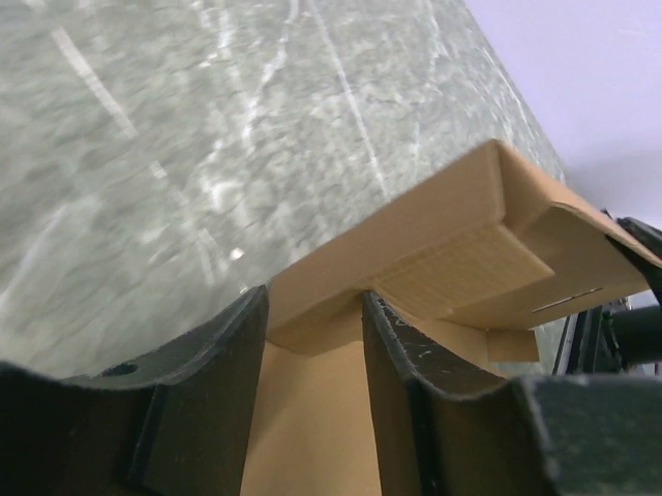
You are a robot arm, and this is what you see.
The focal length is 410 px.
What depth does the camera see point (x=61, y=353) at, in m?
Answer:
Somewhere near 0.15 metres.
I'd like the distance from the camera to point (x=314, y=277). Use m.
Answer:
It's roughly 0.16 metres from the lens.
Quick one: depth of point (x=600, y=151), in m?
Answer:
0.64 metres from the camera.
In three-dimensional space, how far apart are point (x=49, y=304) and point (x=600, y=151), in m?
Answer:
The distance is about 0.75 metres.
